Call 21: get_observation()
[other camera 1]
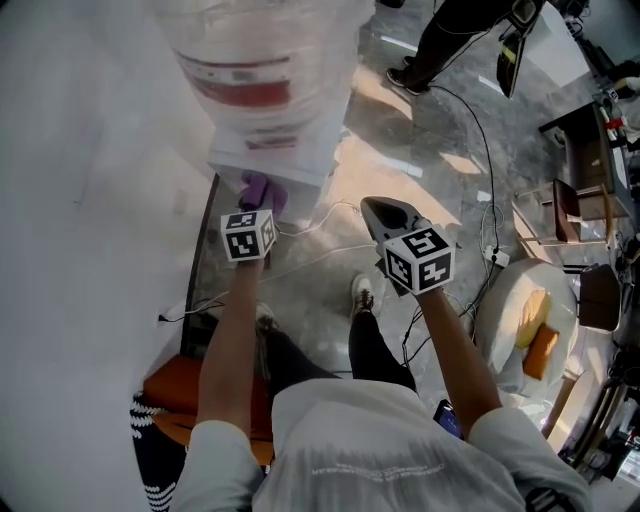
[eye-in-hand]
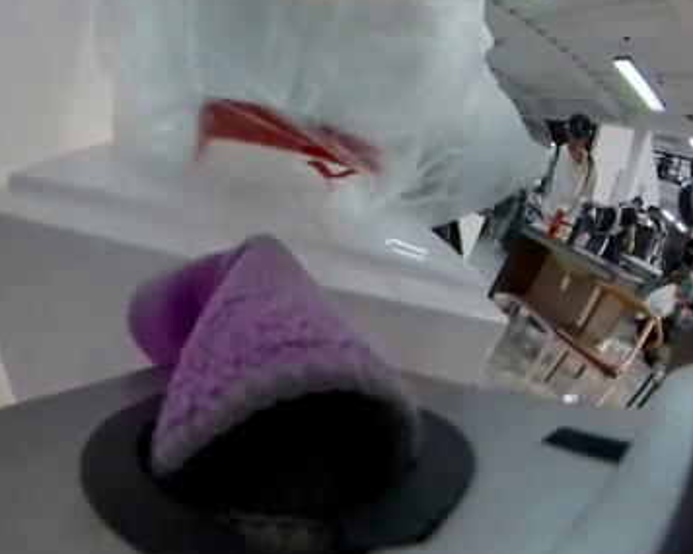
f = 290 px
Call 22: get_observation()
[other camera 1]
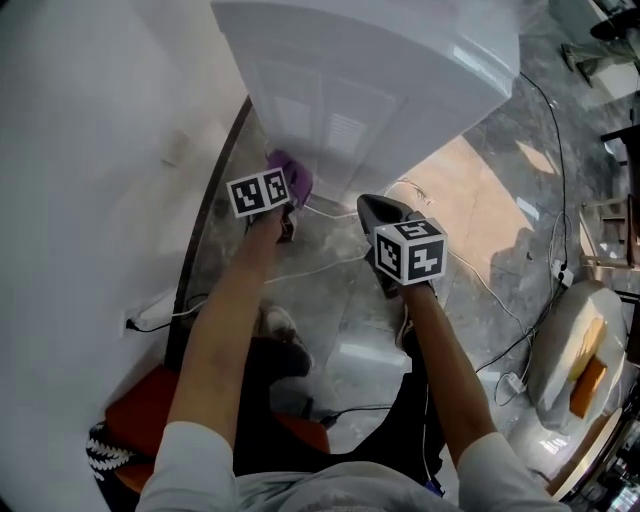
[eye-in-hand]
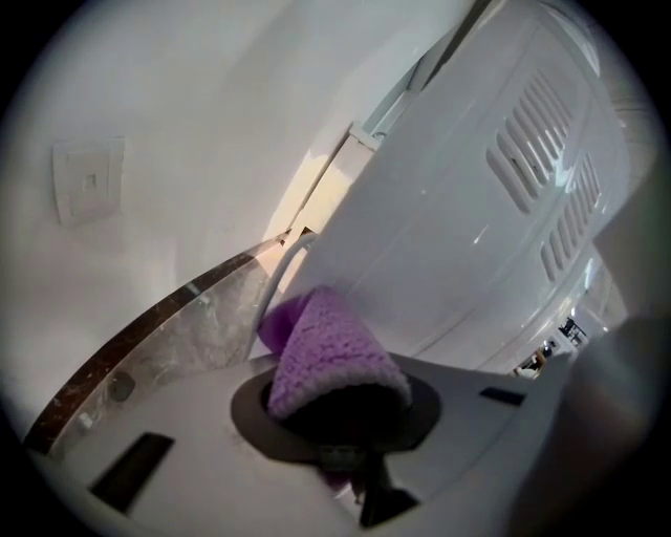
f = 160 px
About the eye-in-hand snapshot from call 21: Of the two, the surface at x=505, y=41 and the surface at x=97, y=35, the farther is the surface at x=505, y=41.
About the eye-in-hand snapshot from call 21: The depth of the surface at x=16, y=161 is 0.235 meters.
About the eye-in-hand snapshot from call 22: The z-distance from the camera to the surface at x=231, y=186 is 0.298 meters.
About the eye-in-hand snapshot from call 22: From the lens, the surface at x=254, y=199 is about 0.421 meters away.
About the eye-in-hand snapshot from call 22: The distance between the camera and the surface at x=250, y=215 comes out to 0.457 meters.
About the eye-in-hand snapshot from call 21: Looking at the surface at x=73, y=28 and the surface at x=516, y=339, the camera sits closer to the surface at x=73, y=28.
